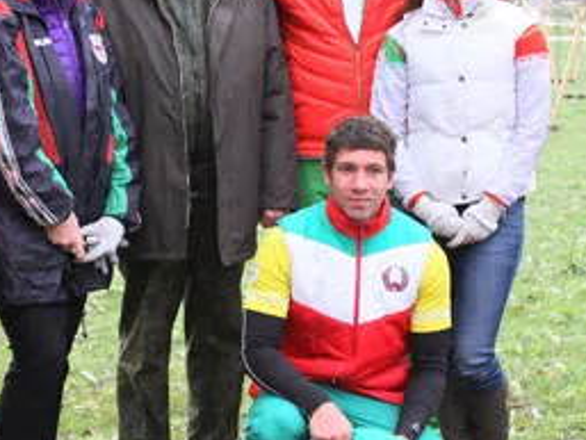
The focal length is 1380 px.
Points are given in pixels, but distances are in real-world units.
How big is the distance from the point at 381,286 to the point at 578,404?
2.36 metres

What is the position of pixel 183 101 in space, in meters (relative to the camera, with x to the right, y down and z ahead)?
(-0.40, -0.44, 5.07)

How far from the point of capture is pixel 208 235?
5337mm

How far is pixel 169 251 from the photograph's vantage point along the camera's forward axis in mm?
5126

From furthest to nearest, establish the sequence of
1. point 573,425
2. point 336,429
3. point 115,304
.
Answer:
1. point 115,304
2. point 573,425
3. point 336,429

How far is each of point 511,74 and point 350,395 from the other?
1304mm

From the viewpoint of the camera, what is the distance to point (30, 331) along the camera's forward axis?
4.70 metres

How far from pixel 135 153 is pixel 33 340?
2.60 ft

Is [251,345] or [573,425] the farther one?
[573,425]

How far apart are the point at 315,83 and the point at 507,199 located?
2.76 feet

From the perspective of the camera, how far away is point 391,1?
17.1 feet

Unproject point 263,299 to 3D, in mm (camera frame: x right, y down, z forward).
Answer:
(-103, 269, 4727)

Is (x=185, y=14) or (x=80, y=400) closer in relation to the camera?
(x=185, y=14)

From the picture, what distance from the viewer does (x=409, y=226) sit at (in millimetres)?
4837

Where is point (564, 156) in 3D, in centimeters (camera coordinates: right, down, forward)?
(307, -74, 1612)

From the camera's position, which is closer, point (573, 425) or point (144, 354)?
point (144, 354)

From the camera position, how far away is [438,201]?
5120 millimetres

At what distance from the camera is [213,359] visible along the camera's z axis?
5.59 meters

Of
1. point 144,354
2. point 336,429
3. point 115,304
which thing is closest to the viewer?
point 336,429

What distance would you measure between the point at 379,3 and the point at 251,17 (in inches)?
19.3

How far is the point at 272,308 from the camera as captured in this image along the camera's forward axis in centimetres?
473

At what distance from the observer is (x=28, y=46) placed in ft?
15.0

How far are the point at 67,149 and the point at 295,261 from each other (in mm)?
871
